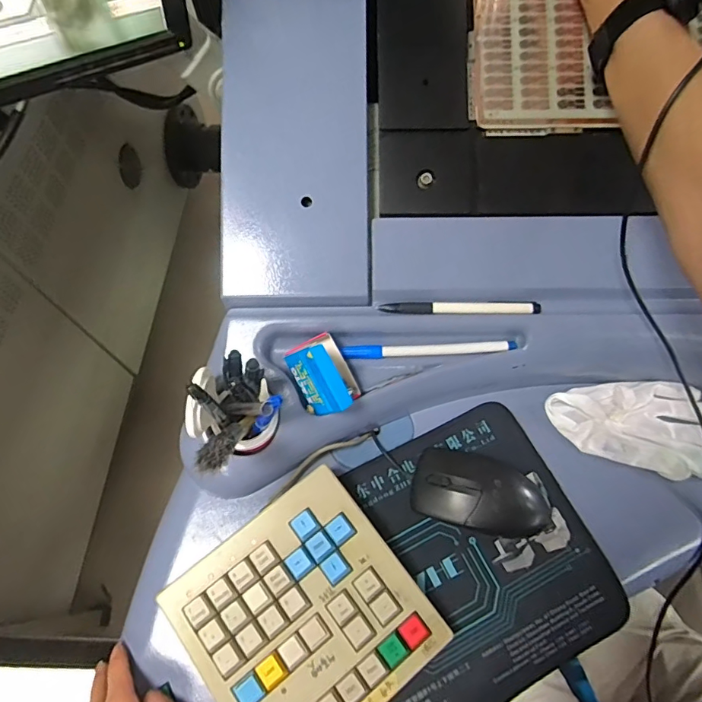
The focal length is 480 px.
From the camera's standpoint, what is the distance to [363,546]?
362 millimetres

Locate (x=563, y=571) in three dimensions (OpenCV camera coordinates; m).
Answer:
(0.169, 0.175, 0.376)

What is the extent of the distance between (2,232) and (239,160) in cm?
52.3

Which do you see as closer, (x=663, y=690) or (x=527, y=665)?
(x=527, y=665)

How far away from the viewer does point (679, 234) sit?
30.6 centimetres

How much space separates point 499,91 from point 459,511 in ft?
1.134

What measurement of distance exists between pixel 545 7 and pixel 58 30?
1.271 feet

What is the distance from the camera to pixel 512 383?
1.376 ft

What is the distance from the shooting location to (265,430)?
0.382 meters

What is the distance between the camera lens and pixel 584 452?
41.6 cm

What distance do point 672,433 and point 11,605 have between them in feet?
3.184

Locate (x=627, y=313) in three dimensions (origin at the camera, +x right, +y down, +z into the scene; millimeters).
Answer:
(228, -31, 391)

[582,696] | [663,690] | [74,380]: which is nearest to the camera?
[663,690]

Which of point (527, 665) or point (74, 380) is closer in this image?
point (527, 665)

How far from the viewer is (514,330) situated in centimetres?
39.9

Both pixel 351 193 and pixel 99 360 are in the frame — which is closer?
pixel 351 193

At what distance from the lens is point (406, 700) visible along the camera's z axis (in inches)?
13.58

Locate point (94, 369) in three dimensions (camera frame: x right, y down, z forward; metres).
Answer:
(-0.527, 0.037, 0.984)

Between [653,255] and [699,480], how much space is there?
0.193 m

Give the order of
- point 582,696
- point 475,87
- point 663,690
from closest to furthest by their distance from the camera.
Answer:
point 475,87 → point 663,690 → point 582,696

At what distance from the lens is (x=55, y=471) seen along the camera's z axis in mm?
893

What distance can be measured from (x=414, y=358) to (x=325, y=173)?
0.569 feet

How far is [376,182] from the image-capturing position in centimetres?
41.3
